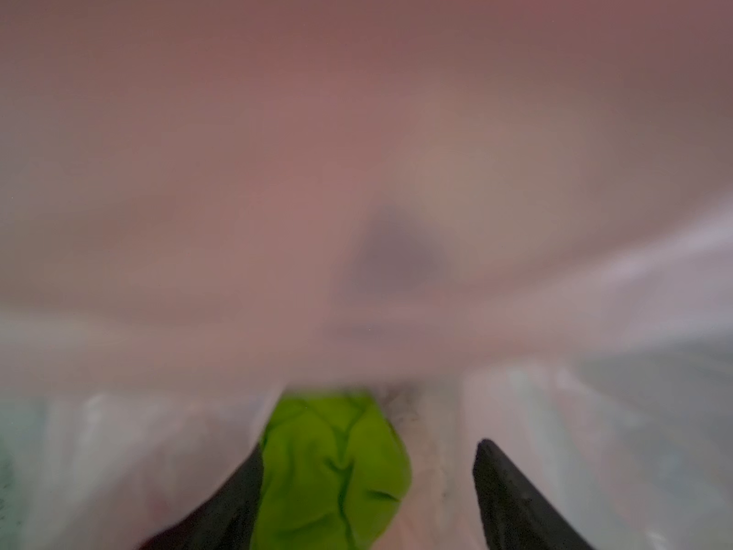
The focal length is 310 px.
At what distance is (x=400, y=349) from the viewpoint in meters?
0.177

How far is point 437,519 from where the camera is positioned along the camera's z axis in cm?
15.5

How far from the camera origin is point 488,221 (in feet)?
0.664

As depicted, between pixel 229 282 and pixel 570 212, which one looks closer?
pixel 229 282

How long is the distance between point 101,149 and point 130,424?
0.532 ft

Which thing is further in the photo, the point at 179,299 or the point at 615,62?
the point at 615,62

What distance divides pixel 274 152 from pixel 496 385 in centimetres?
19.3

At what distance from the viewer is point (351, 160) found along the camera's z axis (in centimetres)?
20.7

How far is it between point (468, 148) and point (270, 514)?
222 mm

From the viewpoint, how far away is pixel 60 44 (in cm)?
21.4

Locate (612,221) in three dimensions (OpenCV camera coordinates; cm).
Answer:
(16.5, -3.4, 21.0)

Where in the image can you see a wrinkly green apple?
(330, 466)

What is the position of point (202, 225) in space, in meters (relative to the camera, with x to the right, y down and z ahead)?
(-0.102, -0.028, 0.189)

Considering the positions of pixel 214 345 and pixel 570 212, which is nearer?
pixel 214 345

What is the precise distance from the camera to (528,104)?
0.231 m

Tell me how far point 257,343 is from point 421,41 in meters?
0.237

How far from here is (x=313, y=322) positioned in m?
0.178

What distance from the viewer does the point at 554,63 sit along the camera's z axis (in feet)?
0.798
